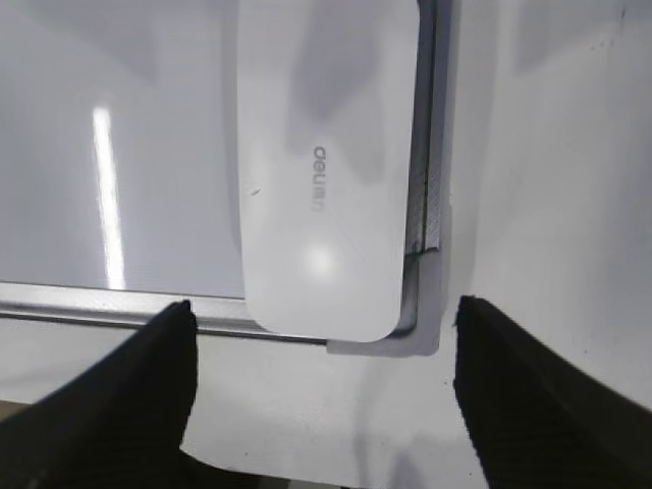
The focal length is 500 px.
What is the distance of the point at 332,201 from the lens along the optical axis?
6.84 inches

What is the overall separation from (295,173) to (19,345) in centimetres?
19.6

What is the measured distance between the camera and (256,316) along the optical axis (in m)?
0.194

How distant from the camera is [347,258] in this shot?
17.9cm

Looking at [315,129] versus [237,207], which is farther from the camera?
[237,207]

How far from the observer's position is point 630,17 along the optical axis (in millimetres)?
185

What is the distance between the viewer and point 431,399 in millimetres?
236

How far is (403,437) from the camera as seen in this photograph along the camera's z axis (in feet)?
0.801

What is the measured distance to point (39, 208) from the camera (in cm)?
24.5

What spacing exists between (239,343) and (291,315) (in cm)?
6.7

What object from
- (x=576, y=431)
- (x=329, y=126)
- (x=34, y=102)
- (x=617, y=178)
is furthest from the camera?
(x=34, y=102)

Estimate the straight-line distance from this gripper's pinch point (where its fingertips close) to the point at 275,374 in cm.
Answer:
13.7

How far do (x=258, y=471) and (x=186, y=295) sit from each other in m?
0.104

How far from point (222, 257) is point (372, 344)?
0.260ft

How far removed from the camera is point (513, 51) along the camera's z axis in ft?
0.635

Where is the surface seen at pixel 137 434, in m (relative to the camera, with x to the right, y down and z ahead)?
(-0.033, 0.036, 0.087)

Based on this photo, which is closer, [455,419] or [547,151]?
[547,151]

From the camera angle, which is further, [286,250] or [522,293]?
[522,293]

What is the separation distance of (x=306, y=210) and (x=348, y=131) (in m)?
0.031

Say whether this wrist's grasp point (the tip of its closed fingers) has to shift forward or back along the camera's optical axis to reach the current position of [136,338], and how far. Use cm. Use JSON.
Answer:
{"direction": "back", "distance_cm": 2.3}

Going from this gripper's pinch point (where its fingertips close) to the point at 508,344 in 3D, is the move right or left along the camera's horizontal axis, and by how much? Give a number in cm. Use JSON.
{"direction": "right", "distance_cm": 3.5}

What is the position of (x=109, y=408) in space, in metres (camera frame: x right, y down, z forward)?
(-0.033, 0.028, 0.077)

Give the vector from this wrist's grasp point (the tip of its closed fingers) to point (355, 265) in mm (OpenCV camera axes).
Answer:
(11, -11, 58)

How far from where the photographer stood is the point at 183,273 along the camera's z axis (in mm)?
238

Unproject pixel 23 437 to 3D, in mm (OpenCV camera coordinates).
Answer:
(-41, 29, 68)

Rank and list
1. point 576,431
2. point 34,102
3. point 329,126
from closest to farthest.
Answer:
point 576,431 → point 329,126 → point 34,102

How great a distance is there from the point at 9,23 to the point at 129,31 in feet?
0.194
